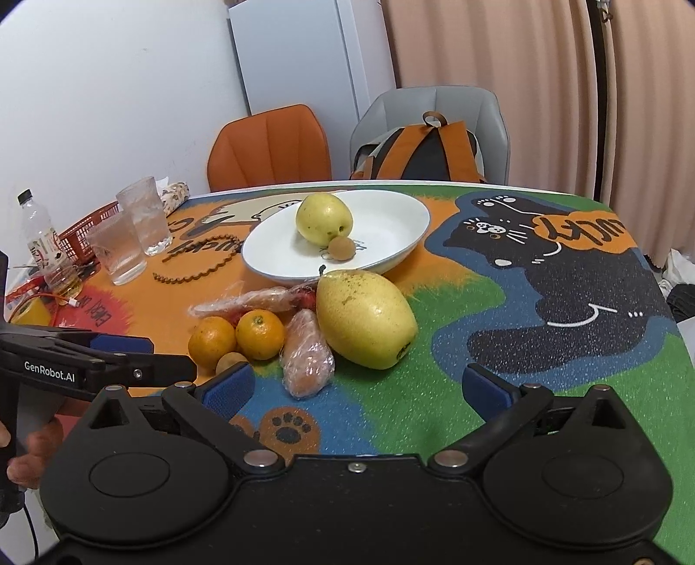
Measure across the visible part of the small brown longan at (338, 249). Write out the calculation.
Actual size ~ 3.0 cm
Edges: (327, 249), (355, 249)
Apparent size = 355 - 327 = 28 px
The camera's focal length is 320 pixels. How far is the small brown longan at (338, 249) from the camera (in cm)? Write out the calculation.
Depth = focal length * actual size / apparent size = 320 * 3.0 / 28 = 34.3 cm
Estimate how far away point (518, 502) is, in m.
0.041
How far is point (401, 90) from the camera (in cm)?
86.7
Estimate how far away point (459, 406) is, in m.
0.190
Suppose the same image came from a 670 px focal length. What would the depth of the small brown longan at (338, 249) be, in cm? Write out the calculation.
Depth = focal length * actual size / apparent size = 670 * 3.0 / 28 = 71.8 cm
